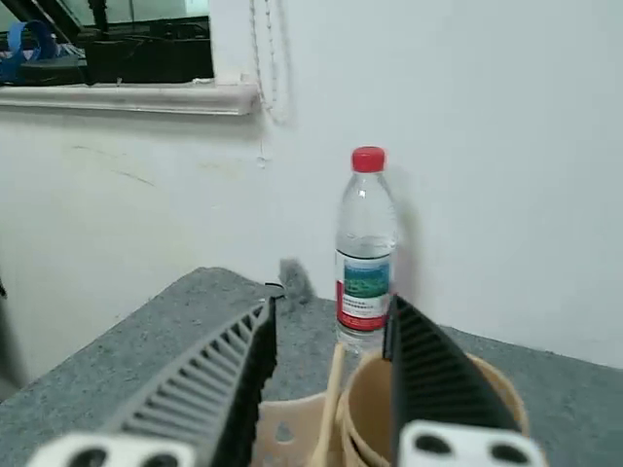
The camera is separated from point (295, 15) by 18.9 inches.
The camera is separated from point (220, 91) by 20.5 inches.
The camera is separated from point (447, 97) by 17.2 inches.
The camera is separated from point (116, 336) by 21.5 inches.
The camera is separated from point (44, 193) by 31.6 inches.
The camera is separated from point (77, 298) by 34.3 inches.
